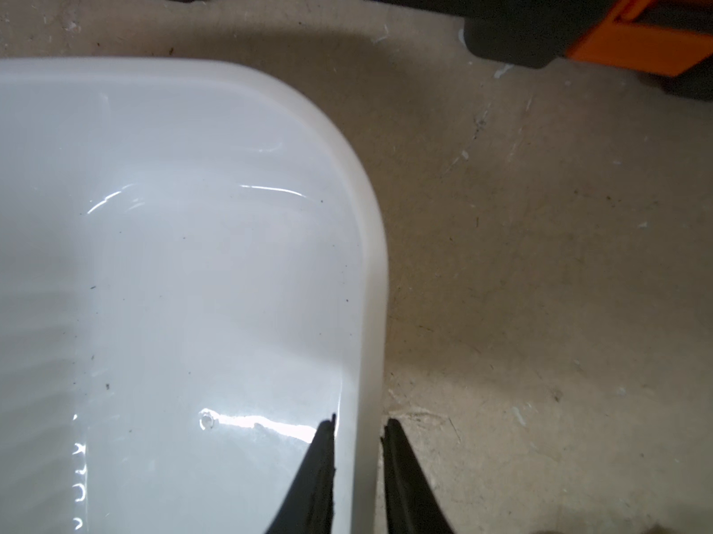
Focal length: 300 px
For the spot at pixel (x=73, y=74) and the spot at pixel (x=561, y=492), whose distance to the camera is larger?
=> The spot at pixel (x=561, y=492) is more distant.
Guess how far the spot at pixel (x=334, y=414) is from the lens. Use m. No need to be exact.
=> Looks like 0.14 metres.
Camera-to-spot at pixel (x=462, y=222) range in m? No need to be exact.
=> That's 0.13 metres.
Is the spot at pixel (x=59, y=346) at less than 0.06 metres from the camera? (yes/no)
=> No.
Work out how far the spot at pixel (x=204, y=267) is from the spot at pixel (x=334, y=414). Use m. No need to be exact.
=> roughly 0.09 metres
